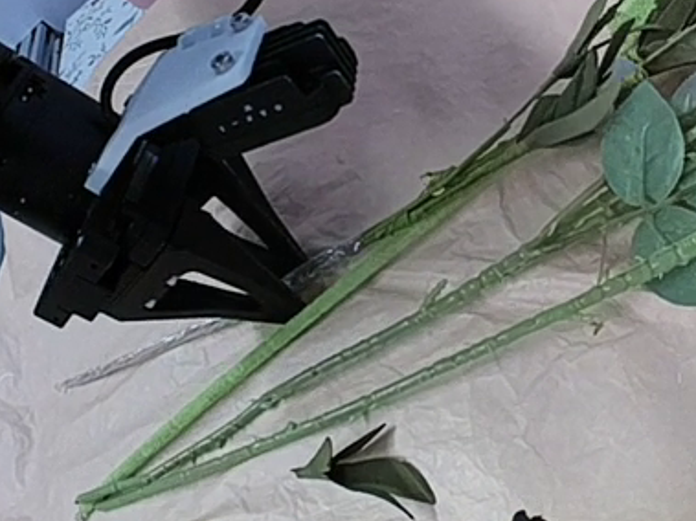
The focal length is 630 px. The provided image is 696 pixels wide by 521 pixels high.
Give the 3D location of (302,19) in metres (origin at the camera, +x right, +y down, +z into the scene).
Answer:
(-0.029, -0.147, 0.361)

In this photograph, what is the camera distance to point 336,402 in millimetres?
245

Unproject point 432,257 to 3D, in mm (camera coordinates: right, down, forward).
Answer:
(35, -1, 255)

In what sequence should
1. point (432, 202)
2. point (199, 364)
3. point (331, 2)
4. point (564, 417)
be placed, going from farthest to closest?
point (331, 2) → point (199, 364) → point (432, 202) → point (564, 417)

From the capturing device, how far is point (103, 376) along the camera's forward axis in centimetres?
31.8

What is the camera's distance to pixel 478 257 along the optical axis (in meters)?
0.25

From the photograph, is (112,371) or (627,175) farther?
(112,371)

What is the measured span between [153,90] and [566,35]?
19.5 cm

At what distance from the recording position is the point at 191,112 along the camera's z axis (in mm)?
189

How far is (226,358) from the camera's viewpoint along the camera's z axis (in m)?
0.28

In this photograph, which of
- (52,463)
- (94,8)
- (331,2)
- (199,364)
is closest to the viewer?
(199,364)

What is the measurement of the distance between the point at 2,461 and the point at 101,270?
0.21 m

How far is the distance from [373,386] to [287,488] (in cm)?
5.4

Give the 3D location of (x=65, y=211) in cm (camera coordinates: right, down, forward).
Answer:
(-10.2, -1.7, 21.0)

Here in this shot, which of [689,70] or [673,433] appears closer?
[673,433]

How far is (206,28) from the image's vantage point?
0.643ft

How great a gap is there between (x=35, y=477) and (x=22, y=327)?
0.10 m

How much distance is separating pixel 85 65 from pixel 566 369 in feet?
1.67

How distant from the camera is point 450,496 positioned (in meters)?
0.20

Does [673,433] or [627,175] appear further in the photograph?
[627,175]

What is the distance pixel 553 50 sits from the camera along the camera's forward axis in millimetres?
275

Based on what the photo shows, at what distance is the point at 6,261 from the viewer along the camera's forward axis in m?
0.38

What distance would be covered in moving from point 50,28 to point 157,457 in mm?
615
